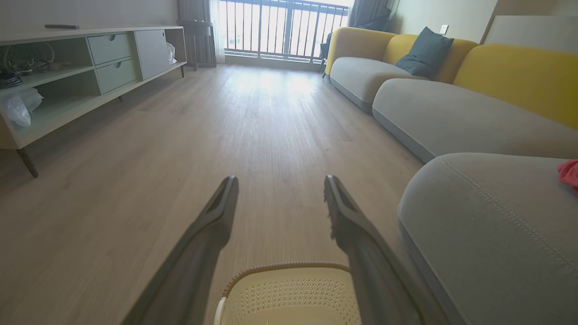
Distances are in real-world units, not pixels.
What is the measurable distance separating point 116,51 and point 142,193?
893mm

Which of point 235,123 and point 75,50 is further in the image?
point 235,123

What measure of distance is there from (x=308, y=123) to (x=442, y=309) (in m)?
1.191

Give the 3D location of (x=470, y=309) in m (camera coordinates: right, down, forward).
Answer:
(0.361, 0.302, 0.413)

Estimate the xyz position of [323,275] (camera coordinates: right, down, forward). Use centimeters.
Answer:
(7.7, 25.8, 47.6)

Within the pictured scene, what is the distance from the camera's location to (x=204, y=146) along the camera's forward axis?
1.124 m

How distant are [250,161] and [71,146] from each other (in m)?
0.850

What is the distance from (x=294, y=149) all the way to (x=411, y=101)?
0.708 m

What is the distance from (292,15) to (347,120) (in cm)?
228.6

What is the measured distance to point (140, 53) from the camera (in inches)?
53.74

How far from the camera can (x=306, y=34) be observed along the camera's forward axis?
3.244 meters

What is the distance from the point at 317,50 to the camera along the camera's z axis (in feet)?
11.088

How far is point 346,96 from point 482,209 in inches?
72.38

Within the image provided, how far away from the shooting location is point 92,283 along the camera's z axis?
0.524 metres

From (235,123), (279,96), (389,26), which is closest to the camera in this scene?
(235,123)

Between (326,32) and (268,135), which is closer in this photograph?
(268,135)

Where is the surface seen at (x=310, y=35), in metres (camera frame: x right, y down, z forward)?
(0.341, -1.787, 3.262)

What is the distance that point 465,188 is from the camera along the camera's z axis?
1.554 feet

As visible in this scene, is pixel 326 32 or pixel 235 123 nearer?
pixel 235 123

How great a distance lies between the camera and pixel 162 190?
0.830m

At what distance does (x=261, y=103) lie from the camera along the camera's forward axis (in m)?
1.789

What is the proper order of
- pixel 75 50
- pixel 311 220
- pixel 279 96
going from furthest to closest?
pixel 279 96
pixel 75 50
pixel 311 220

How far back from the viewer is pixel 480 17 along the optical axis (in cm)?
160.0
